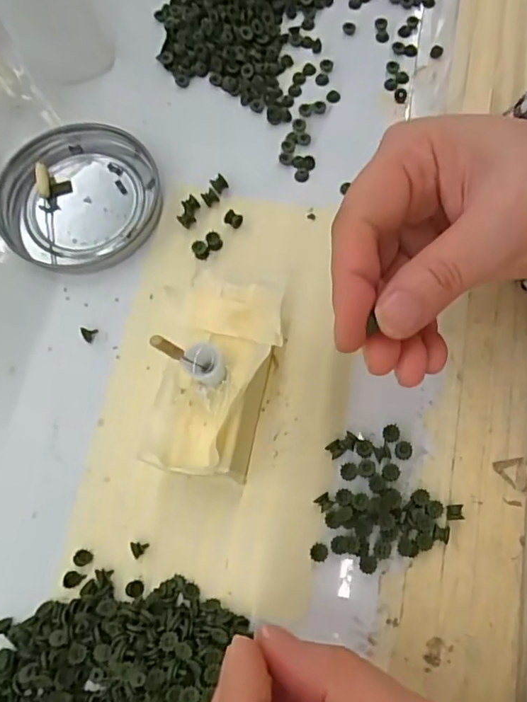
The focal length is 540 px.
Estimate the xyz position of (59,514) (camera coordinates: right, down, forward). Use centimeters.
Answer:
(-8.6, 7.3, 24.9)

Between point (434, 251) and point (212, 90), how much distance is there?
0.19 metres

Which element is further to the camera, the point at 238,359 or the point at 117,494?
the point at 117,494

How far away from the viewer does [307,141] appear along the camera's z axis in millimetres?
290

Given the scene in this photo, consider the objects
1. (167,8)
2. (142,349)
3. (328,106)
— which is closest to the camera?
(142,349)

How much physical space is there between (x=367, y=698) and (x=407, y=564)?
3.10 inches

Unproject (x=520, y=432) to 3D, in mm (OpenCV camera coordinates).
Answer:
(116, 37, 224)

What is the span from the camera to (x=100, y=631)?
222 mm

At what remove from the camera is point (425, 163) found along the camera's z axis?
0.18 m

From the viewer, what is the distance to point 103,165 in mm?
305

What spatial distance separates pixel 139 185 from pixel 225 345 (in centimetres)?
11.7

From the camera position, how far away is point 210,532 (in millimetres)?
235

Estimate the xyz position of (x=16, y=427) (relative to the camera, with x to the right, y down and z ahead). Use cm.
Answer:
(-10.8, 3.7, 26.6)

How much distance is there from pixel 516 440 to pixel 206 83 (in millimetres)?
248

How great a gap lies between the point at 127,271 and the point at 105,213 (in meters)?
0.04

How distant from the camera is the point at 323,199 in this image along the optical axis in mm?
278

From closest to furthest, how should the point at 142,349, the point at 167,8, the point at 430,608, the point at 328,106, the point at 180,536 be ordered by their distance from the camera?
the point at 430,608, the point at 180,536, the point at 142,349, the point at 328,106, the point at 167,8

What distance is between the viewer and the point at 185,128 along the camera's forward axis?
0.31 metres

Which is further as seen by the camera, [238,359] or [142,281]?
[142,281]

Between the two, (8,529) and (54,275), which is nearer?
(8,529)

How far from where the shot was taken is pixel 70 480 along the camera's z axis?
253 mm

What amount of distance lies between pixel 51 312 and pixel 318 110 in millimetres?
170

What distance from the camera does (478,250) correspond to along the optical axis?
6.63 inches
